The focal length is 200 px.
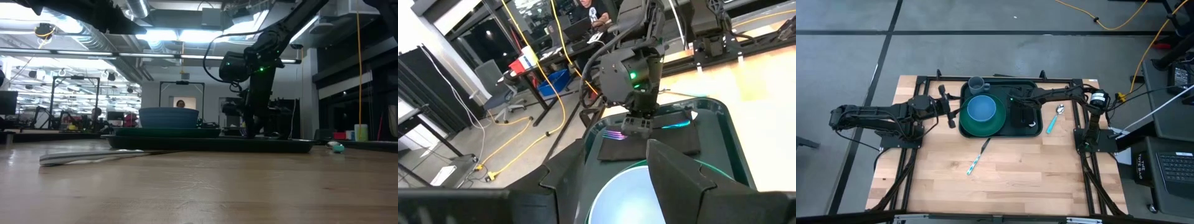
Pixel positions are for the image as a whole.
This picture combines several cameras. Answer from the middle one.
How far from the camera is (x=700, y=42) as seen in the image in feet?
2.276

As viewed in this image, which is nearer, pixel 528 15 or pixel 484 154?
pixel 484 154

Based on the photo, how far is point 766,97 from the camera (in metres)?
0.421

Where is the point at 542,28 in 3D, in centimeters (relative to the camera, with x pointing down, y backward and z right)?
(-156.5, -368.2, -103.6)

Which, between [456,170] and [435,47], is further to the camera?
[435,47]

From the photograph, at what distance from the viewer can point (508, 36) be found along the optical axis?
12.100ft

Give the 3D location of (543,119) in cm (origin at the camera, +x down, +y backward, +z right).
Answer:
(8.4, -300.9, -82.4)

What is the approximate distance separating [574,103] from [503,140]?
1.225 m

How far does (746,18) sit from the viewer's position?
0.735 meters

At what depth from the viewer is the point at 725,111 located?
415 millimetres

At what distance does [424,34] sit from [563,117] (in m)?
3.546

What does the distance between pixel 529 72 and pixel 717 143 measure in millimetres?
2331

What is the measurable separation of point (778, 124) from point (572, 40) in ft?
6.874

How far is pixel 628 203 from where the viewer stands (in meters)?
0.327

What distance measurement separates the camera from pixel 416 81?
3.672 metres

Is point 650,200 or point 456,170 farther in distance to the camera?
point 456,170

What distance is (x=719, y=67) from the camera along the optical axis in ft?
1.909
